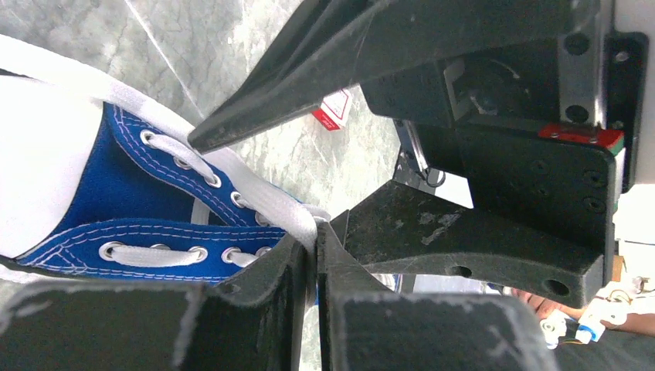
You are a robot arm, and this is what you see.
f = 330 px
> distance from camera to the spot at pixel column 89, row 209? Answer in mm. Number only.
126
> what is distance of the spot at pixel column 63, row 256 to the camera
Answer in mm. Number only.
121
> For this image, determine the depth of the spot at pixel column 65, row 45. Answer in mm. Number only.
153
